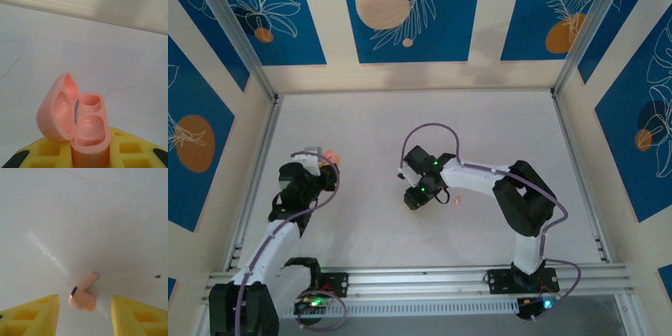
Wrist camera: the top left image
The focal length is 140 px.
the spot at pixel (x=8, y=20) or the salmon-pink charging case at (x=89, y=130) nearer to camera The salmon-pink charging case at (x=89, y=130)
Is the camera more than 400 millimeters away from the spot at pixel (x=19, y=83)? No
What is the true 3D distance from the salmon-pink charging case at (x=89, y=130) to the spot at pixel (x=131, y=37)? 476 millimeters
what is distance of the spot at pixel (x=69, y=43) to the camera 372 millimeters
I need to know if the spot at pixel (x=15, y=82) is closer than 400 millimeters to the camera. Yes
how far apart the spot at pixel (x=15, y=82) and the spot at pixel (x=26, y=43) 117 millimeters
